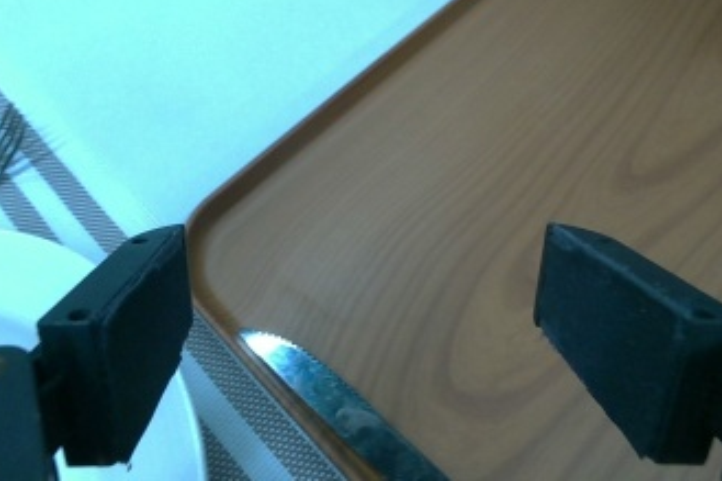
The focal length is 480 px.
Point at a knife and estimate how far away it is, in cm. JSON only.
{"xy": [334, 400], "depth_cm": 16.8}
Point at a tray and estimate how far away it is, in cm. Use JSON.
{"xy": [580, 104], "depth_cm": 22.9}
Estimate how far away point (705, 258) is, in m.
0.189
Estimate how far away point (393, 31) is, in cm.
26.3
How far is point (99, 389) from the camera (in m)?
0.066
